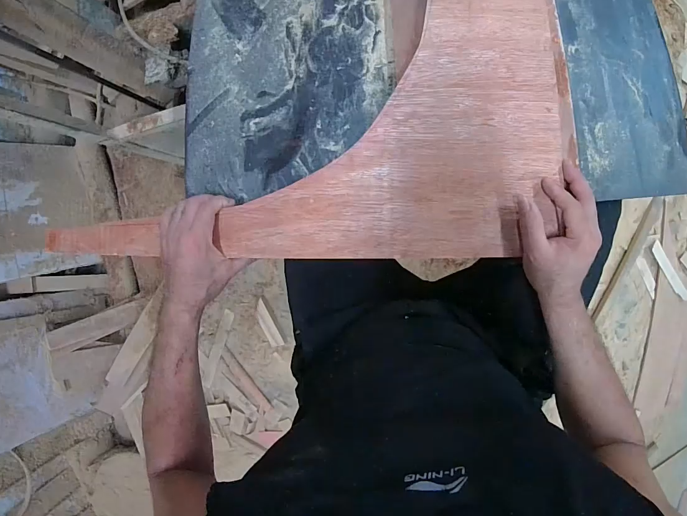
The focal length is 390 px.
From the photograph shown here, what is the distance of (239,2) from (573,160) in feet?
1.625

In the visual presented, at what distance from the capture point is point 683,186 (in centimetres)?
35.3

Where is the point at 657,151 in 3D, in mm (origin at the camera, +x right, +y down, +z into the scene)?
(398, -135, 357)

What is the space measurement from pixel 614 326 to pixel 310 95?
1.166 metres

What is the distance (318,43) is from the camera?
1.417 ft

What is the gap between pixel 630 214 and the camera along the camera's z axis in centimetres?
96.2

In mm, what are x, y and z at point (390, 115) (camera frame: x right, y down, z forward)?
(47, -153, 393)

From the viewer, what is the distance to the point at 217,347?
1199mm

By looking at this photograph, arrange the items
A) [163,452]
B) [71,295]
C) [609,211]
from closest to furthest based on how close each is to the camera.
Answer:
[163,452] → [609,211] → [71,295]

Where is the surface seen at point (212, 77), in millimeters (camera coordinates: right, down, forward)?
(-189, -237, 461)

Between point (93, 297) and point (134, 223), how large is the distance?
3.137 ft

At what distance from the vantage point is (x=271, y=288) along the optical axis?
1184mm

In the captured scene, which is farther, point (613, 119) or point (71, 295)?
point (71, 295)

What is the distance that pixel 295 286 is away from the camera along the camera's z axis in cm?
63.2

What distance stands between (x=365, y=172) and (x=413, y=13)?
0.691 feet

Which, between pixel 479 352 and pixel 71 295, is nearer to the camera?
pixel 479 352

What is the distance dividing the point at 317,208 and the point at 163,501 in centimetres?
35.0

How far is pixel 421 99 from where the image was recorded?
38.6 cm

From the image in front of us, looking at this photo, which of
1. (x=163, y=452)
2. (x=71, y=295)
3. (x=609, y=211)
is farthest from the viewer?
(x=71, y=295)

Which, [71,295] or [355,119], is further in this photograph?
[71,295]

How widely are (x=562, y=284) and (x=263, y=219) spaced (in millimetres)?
331

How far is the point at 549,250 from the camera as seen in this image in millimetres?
341

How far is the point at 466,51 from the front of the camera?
1.217 feet
